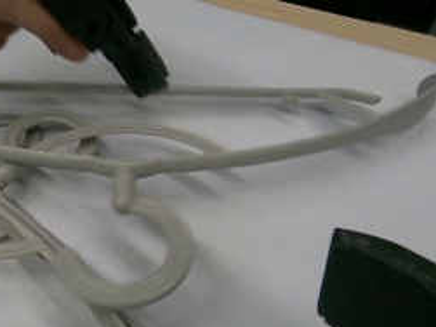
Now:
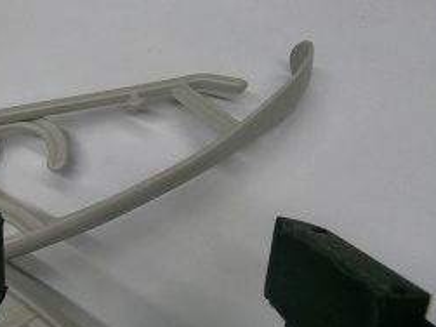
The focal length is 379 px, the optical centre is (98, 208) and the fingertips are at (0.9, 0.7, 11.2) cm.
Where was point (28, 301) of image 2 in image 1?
[46, 236]
